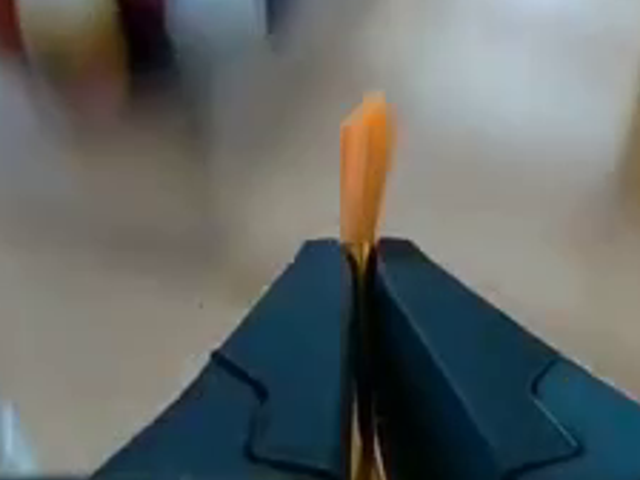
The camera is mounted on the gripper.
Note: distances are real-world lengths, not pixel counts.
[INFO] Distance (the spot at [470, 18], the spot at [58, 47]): 18.1 cm.
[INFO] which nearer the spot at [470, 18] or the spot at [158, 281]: The spot at [158, 281].
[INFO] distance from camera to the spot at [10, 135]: 36.5 cm.
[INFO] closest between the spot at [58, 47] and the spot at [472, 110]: The spot at [58, 47].
